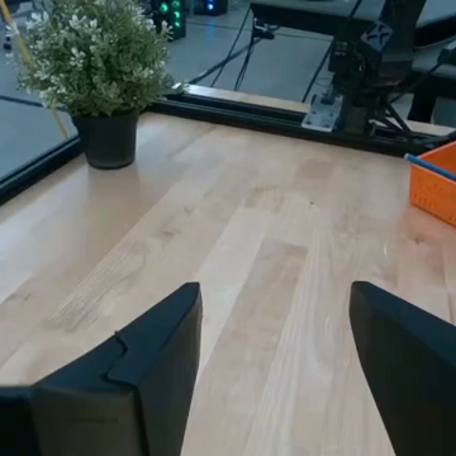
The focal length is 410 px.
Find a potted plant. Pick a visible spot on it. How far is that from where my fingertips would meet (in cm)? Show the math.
Where the fingertips would meet: pixel (280, 303), depth: about 11.0 cm
Potted plant: pixel (94, 70), depth: about 43.6 cm
Forward = object depth - fingertip depth = 43.6 - 11.0 = 32.6 cm
Right of the fingertips: about -16.8 cm
Down from the fingertips: about -19.2 cm
Total distance = sqrt(forward^2 + right^2 + down^2) = sqrt(32.6^2 + (-16.8)^2 + (-19.2)^2) = 41.4 cm
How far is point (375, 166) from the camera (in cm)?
60.8
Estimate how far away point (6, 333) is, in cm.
32.4
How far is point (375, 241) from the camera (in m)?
0.456
